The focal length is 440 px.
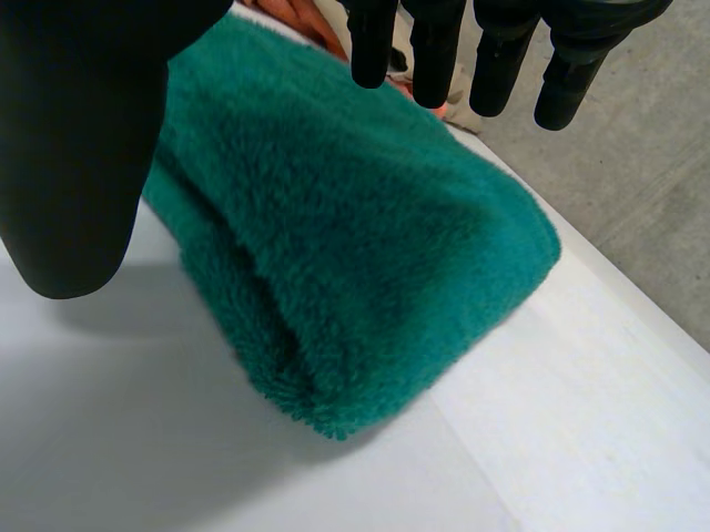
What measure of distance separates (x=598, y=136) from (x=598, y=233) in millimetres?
136

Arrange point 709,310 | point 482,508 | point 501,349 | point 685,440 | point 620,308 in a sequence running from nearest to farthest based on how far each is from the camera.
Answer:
point 482,508, point 501,349, point 685,440, point 620,308, point 709,310

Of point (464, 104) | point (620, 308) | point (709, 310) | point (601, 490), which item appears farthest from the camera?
point (464, 104)

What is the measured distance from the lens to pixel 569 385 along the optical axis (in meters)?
0.23

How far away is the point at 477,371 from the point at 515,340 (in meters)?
0.05

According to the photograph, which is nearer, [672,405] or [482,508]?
[482,508]

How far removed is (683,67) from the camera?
0.54 m

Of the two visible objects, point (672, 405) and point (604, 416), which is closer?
point (604, 416)

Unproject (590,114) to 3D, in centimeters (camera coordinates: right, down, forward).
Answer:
(34.0, -21.0, 61.5)

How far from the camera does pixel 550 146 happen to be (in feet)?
2.14

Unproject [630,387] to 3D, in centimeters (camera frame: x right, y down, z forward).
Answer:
(17.6, 7.9, 27.2)

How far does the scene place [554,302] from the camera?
1.011 feet

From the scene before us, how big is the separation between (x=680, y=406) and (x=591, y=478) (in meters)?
0.18

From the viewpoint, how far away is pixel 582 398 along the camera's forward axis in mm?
222

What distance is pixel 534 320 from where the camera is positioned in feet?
0.85

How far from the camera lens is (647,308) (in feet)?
1.64

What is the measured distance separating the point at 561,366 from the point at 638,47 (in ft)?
1.81

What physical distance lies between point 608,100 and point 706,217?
0.656 feet

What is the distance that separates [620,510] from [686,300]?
19.24 inches

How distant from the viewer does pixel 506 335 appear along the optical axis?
226 millimetres

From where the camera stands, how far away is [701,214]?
0.53 meters

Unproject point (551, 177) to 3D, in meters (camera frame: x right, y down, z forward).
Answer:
(0.301, -0.127, 0.652)

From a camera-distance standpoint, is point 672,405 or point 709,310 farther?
point 709,310
